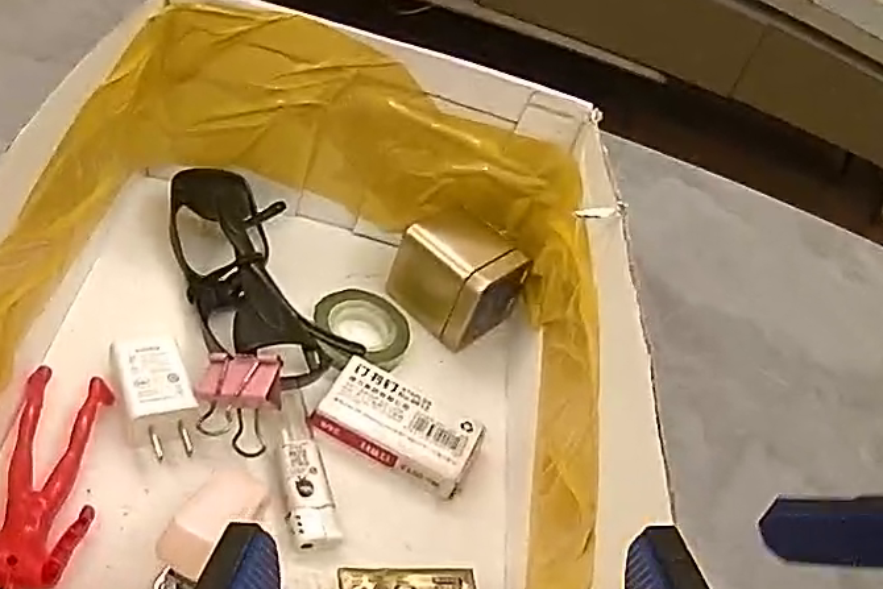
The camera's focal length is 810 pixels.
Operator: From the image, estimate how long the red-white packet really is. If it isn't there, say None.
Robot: About 0.069 m.
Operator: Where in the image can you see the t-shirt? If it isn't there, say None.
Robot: None
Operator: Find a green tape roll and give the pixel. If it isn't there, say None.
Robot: column 357, row 326
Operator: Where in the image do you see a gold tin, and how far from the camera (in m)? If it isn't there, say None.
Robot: column 457, row 282, 0.387 m
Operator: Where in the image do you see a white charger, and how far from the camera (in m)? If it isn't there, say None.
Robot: column 146, row 382, 0.314 m
